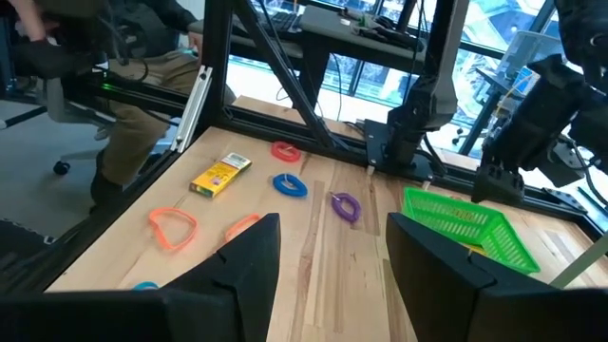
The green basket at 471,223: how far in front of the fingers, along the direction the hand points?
Roughly 0.303 m.
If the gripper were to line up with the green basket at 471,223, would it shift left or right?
Right.
